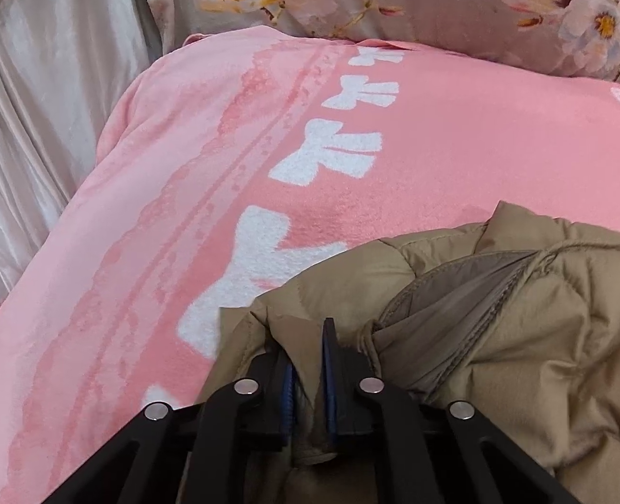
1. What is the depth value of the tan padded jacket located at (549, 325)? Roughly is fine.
Approximately 97 millimeters.
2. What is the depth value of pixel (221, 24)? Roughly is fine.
Approximately 447 millimeters.
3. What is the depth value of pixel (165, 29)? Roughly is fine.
Approximately 397 millimeters.
